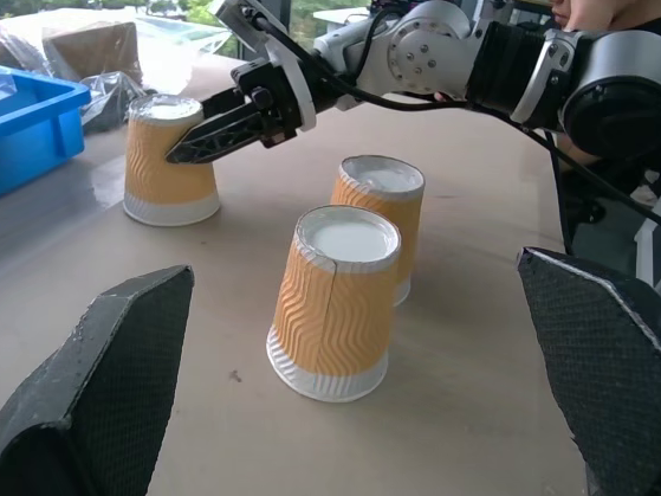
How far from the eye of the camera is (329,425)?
230mm

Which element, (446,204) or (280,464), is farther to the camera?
(446,204)

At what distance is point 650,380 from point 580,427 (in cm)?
2.1

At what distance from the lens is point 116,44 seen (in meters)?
0.547

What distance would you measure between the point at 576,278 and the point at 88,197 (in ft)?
1.270

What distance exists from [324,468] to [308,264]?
0.093 m

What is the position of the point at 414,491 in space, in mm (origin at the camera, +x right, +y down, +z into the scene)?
(37, 108, 207)

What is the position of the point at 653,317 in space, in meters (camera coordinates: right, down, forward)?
(0.046, 0.010, 0.067)

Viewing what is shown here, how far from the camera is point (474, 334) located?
297 mm

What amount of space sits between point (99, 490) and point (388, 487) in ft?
0.571

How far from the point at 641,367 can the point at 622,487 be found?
0.75 inches

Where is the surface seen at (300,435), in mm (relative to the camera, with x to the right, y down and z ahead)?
(-14, 90, 223)

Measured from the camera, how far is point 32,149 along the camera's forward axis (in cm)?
37.0

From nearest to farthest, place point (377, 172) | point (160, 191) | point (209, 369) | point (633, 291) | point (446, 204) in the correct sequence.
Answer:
point (633, 291) → point (209, 369) → point (377, 172) → point (160, 191) → point (446, 204)

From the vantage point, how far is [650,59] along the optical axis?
0.282 metres

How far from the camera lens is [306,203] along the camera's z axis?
0.408 metres

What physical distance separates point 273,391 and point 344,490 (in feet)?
0.205

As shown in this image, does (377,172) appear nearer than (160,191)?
Yes

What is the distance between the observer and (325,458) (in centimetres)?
21.5

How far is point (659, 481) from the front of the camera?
2.47 inches

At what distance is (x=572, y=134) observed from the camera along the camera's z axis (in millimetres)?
309

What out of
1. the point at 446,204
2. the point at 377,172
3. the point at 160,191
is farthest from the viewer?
the point at 446,204

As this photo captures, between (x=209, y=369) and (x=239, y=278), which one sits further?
(x=239, y=278)
